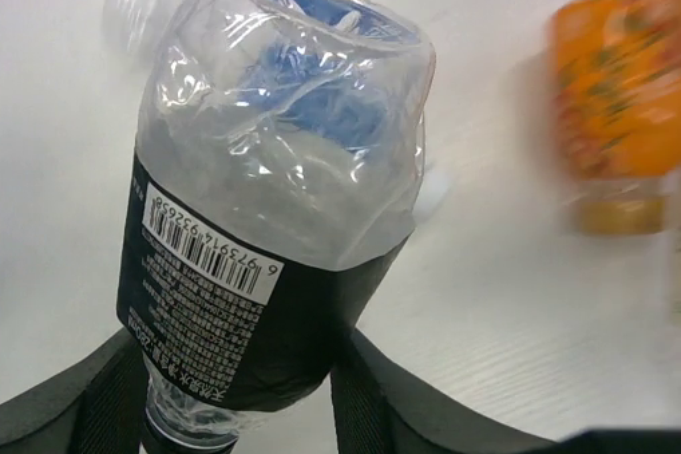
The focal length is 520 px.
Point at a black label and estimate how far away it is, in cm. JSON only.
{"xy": [245, 326], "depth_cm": 10.8}
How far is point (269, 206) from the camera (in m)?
0.097
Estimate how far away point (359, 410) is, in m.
0.106
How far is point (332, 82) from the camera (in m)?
0.102
